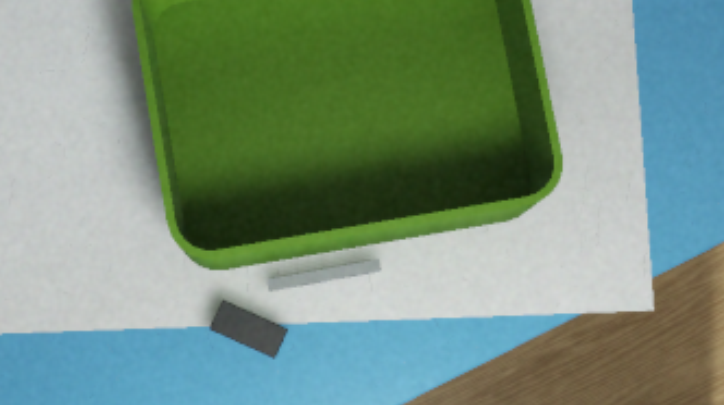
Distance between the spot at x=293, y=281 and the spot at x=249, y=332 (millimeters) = 54
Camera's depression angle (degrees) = 80
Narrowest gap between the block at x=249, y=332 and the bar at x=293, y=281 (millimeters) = 22
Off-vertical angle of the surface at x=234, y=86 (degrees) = 90
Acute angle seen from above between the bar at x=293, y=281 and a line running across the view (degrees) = 11
